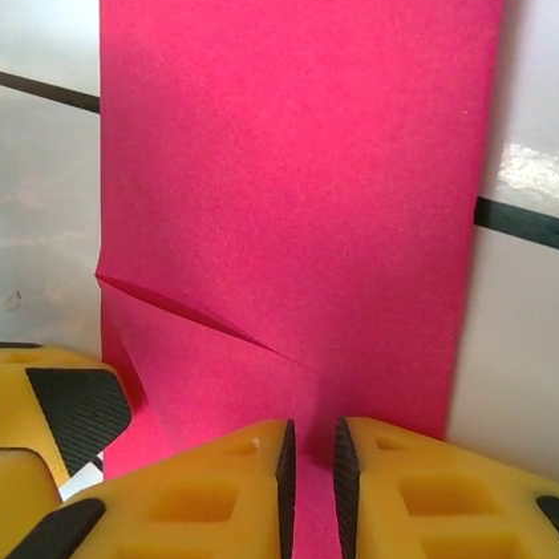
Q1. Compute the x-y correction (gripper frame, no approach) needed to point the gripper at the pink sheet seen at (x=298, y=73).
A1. left: 0.4 cm, up: 6.0 cm

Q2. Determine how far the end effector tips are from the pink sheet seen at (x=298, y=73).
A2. 6.4 cm

